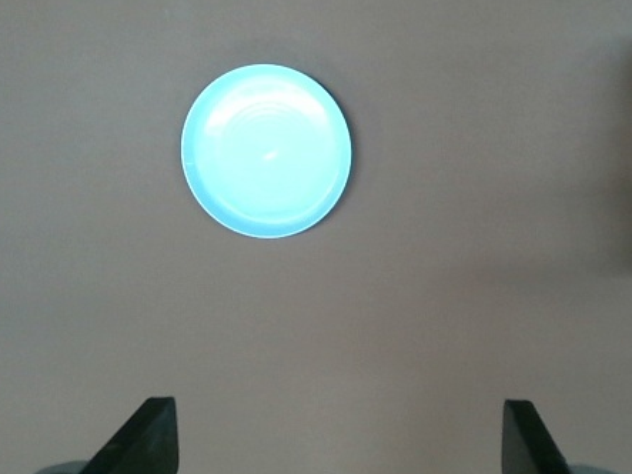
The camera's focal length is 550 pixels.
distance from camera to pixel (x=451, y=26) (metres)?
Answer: approx. 0.561 metres
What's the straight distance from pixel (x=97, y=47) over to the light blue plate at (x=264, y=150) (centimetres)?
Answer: approx. 21.5 centimetres
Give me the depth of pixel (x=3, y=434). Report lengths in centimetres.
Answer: approx. 73.1 centimetres
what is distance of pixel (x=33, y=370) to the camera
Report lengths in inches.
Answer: approx. 27.9 inches
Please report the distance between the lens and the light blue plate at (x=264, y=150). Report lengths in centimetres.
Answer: approx. 61.0 centimetres
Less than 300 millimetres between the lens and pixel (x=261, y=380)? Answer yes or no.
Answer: no
